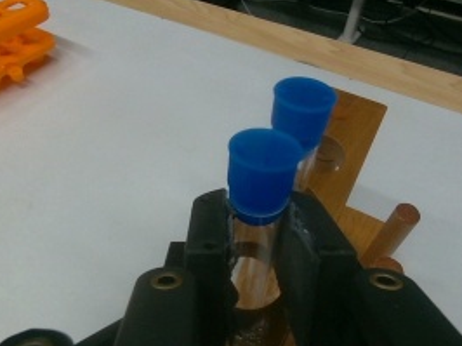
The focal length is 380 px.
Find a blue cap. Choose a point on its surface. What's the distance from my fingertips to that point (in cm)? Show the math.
Where the fingertips would meet: at (246, 225), depth ~ 11.2 cm
Blue cap: at (266, 153), depth ~ 7.3 cm
Ahead = object depth - fingertip depth = 7.3 - 11.2 = -3.9 cm
Right of the fingertips ~ 0.1 cm
Down from the fingertips ~ -1.6 cm
Distance = sqrt(ahead**2 + right**2 + down**2) = sqrt((-3.9)**2 + 0.1**2 + (-1.6)**2) = 4.2 cm
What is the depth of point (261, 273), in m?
0.089
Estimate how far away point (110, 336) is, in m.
0.067
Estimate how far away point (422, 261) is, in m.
0.212
